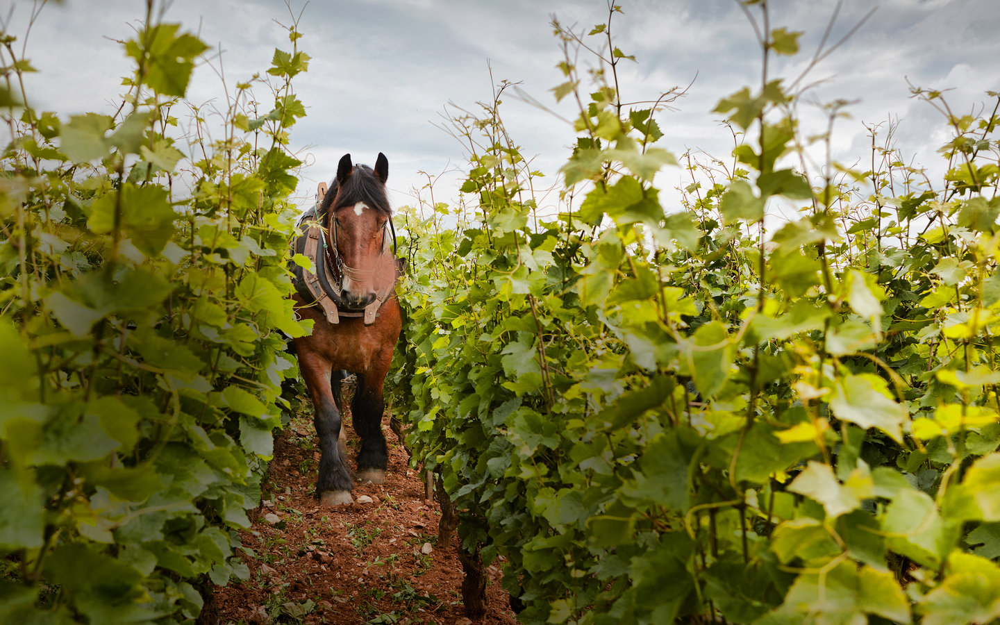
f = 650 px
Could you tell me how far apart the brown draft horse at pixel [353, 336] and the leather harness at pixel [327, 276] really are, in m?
0.394 metres
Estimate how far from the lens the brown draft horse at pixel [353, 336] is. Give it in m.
3.605 metres
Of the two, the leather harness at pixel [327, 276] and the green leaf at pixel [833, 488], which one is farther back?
the leather harness
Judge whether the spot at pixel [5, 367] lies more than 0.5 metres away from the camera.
yes
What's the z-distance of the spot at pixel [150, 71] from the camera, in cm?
111.0 centimetres
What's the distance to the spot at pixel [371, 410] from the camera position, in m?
3.969 metres
